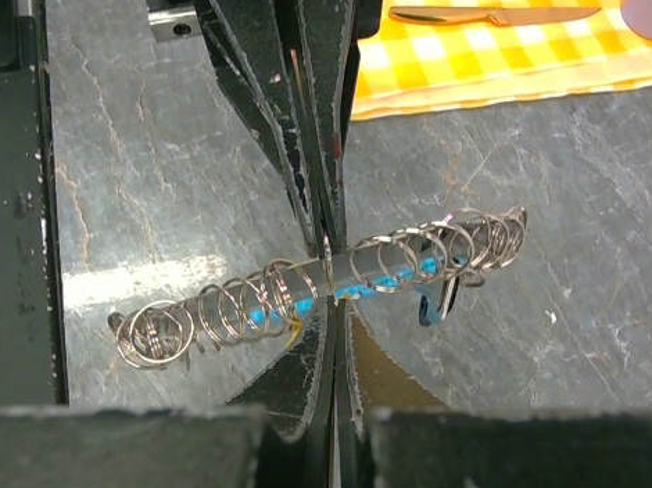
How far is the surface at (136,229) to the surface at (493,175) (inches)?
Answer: Around 11.2 inches, point to point.
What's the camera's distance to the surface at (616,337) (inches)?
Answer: About 16.4 inches from the camera.
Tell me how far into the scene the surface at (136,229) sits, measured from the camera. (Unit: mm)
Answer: It's 393 millimeters away.
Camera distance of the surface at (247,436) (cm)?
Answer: I'd estimate 3.5 centimeters.
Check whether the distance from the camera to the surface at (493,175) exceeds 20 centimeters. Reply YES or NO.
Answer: YES.
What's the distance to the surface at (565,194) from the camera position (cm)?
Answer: I'd estimate 44.9 centimeters.
